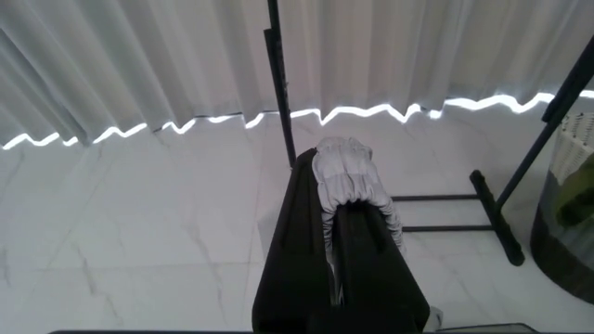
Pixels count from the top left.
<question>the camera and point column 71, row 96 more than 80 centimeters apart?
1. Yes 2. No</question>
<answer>1.</answer>
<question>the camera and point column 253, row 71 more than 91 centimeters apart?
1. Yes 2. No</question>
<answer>1.</answer>
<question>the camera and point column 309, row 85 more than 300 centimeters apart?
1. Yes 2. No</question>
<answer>2.</answer>
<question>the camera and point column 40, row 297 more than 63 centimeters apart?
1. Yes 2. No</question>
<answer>1.</answer>
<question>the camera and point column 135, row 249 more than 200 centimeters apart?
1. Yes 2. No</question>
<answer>2.</answer>
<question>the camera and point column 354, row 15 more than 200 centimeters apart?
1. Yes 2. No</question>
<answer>2.</answer>
